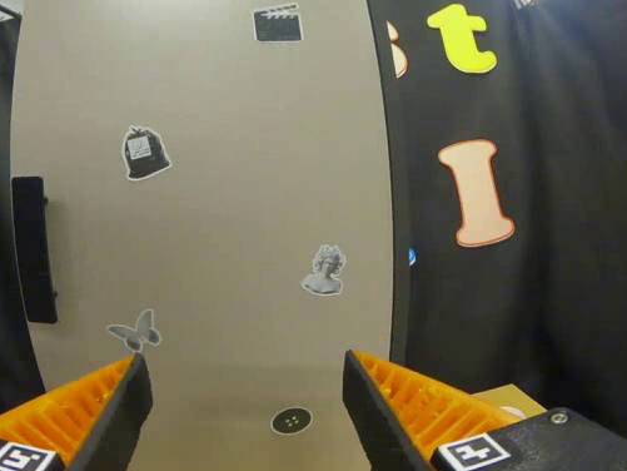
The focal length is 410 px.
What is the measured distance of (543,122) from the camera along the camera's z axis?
3.099ft

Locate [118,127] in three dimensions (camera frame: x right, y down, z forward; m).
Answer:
(-0.157, -0.098, 0.286)

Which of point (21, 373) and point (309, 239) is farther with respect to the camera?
point (21, 373)

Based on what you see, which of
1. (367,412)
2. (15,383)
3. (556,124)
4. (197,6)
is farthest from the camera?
(556,124)

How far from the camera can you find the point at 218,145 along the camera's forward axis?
0.30 meters

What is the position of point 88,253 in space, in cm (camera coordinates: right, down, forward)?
(-18.3, 2.2, 29.4)

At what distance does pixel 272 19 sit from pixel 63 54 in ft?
0.63

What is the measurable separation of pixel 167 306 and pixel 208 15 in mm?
285

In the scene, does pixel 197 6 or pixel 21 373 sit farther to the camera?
pixel 21 373

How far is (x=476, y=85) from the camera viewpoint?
3.168 ft

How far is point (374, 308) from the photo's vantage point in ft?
1.10

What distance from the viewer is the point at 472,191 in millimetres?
941

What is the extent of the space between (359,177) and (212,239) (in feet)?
0.43

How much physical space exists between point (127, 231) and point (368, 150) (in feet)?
0.69

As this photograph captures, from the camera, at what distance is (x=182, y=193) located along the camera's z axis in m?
0.30

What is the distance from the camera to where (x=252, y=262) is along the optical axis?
318mm

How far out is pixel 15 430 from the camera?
0.07m

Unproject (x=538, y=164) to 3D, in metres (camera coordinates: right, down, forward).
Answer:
(0.621, -0.187, 0.954)

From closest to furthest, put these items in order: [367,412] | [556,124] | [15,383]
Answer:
[367,412]
[15,383]
[556,124]

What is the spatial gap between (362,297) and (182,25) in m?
0.30

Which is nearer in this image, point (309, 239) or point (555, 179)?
point (309, 239)

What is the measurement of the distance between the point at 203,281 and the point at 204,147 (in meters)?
0.12

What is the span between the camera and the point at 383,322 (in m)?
0.34
